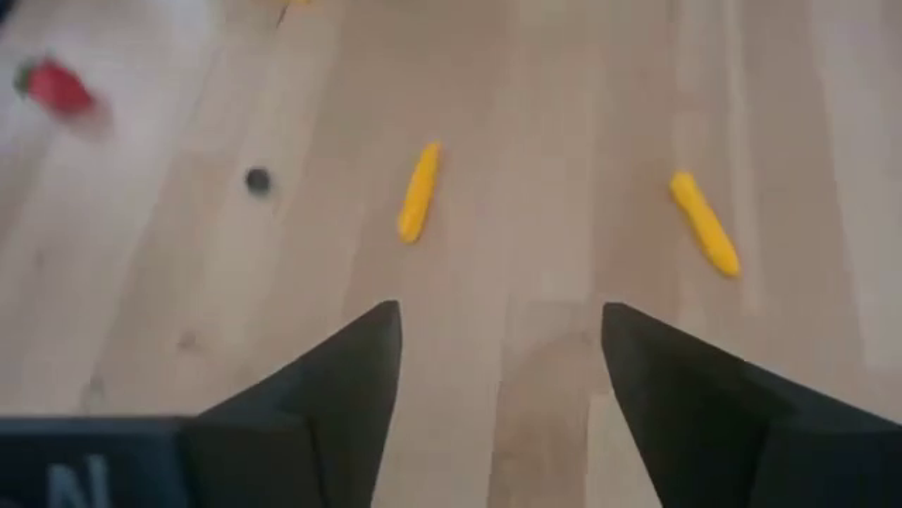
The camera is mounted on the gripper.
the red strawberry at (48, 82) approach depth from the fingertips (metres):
0.230
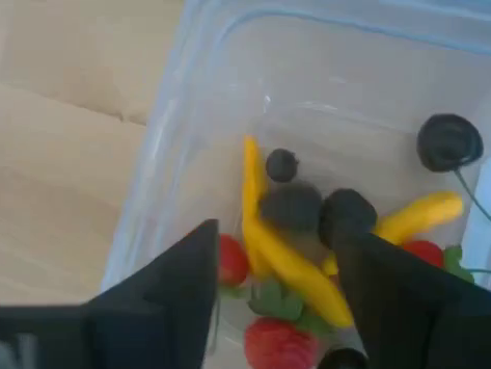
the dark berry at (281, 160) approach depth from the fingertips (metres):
0.057
